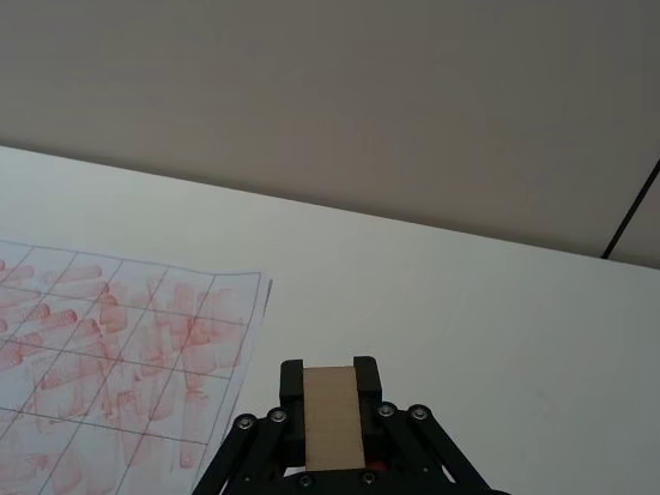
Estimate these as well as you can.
the surface at column 282, row 409–the stamp near column 330, row 417 distance:
1.5 cm
the stamp near column 330, row 417 camera depth:
14.4 cm
the surface at column 556, row 133 depth:
34.1 cm
3D distance between the surface at column 453, row 162 and the surface at column 260, row 391:
22.5 cm
farther from lens, the surface at column 260, row 391 or the surface at column 119, row 77:
the surface at column 119, row 77
